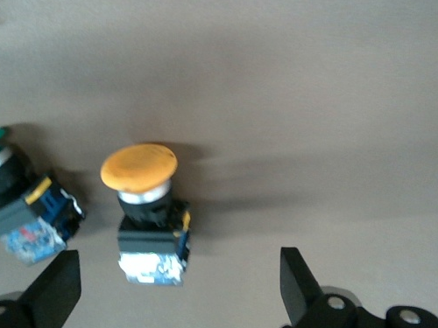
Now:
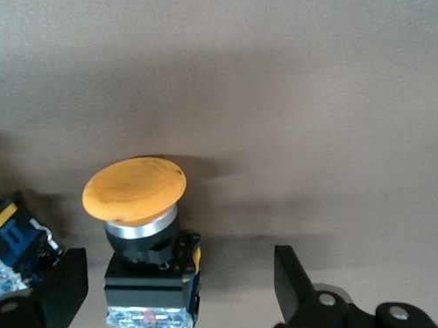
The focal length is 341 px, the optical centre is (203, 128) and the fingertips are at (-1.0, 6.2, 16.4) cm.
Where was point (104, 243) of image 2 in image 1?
[117, 207]
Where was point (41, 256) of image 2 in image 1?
[70, 218]
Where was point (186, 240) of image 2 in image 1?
[178, 206]
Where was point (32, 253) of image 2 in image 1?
[63, 214]
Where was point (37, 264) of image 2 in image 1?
[67, 223]
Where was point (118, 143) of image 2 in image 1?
[126, 132]
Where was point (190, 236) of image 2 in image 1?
[181, 203]
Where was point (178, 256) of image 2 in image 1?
[171, 217]
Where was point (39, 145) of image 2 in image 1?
[67, 134]
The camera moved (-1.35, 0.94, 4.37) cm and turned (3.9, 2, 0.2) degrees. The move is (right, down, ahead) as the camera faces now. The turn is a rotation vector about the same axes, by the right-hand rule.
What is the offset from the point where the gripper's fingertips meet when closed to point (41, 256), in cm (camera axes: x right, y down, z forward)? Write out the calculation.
In image 1: (70, 218)
Lens distortion: small
Corrected for the turn = (70, 218) rotated by (-3.9, -2, -0.2) degrees = (53, 245)
Shift in x = 53 - 41 = 12 px
Pixels from centre = 53 - 203 = -150 px
Depth = (focal length * move right - pixels from centre * move ahead) / shift = (341 * (-1.35) - (-150) * 4.37) / 12 = (-460.35 - (-655.5)) / 12 = 195.15 / 12 = 16.3 cm
Right of the camera = (x - centre x) * depth / focal length = (41 - 203) * 16.3 / 341 = -7.7 cm
Down from the camera = (y - centre y) * depth / focal length = (256 - 128) * 16.3 / 341 = 6.1 cm
Offset = (right, down, depth) - fingertips = (-7.7, 6.1, 16.3) - (-1.0, 6.2, 16.4) = (-6.7, -0.1, -0.1) cm
Is that point where the fingertips would close? no
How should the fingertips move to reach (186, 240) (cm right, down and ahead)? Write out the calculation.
In image 1: (178, 206)
Lens distortion: small
Corrected for the turn = (178, 206) rotated by (-3.9, -2, -0.2) degrees = (166, 231)
Shift in x = 166 - 186 = -20 px
Pixels from centre = 166 - 203 = -37 px
Depth = (focal length * move right - pixels from centre * move ahead) / shift = (341 * (-1.35) - (-37) * 4.37) / (-20) = (-460.35 - (-161.69)) / (-20) = -298.66 / (-20) = 14.9 cm
Right of the camera = (x - centre x) * depth / focal length = (186 - 203) * 14.9 / 341 = -0.7 cm
Down from the camera = (y - centre y) * depth / focal length = (240 - 128) * 14.9 / 341 = 4.9 cm
Offset = (right, down, depth) - fingertips = (-0.7, 4.9, 14.9) - (-1.0, 6.2, 16.4) = (0.3, -1.3, -1.5) cm
Is that point where the fingertips would close? maybe
